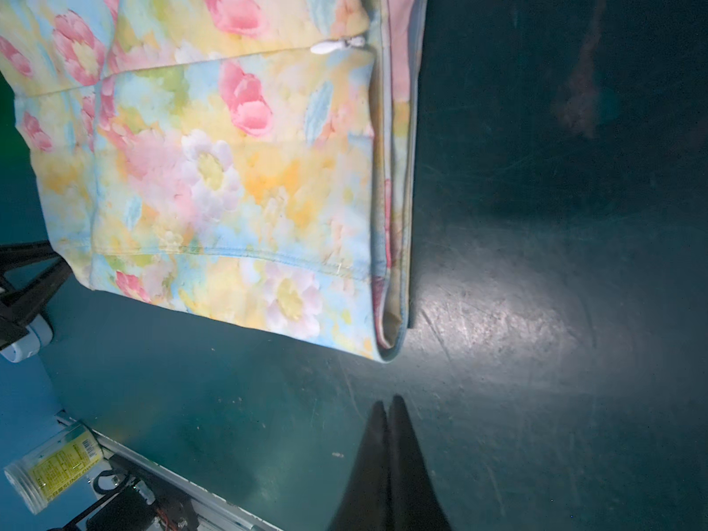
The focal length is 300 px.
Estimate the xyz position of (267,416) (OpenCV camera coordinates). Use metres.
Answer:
(-0.073, 0.121, 0.268)

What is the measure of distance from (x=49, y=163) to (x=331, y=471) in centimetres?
34.5

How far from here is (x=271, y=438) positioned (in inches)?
10.92

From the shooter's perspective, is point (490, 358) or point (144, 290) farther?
point (144, 290)

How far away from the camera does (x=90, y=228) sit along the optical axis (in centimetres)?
26.5

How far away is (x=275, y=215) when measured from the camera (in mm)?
164

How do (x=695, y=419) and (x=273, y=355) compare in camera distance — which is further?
(x=273, y=355)

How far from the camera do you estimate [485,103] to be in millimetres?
116

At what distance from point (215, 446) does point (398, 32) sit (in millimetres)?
386

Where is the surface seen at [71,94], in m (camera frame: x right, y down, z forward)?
(-0.211, -0.120, 0.238)

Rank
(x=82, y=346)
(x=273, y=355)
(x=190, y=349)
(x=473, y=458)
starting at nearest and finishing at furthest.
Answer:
(x=473, y=458), (x=273, y=355), (x=190, y=349), (x=82, y=346)

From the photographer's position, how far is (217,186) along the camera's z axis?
0.18m

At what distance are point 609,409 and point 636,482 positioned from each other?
38mm

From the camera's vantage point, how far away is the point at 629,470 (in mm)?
132

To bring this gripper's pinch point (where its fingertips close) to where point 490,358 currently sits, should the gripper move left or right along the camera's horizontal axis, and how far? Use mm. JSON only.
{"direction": "right", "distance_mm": 62}

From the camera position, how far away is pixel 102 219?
9.57 inches

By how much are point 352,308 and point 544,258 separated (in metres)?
0.09

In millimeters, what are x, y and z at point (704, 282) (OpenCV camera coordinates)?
(128, 6, 98)

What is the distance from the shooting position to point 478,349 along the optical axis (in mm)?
151

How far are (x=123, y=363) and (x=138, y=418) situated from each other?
0.280 ft

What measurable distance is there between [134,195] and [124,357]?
0.25m

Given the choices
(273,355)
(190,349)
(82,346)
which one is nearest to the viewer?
(273,355)

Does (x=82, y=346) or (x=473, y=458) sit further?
(x=82, y=346)

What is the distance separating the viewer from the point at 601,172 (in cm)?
10.3

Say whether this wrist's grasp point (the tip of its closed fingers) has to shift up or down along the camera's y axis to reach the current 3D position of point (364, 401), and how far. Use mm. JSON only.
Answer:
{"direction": "down", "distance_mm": 38}

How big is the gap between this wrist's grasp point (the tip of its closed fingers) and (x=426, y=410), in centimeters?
9.7

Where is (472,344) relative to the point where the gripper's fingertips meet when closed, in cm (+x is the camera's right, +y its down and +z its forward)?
(5.3, -0.9, 5.5)
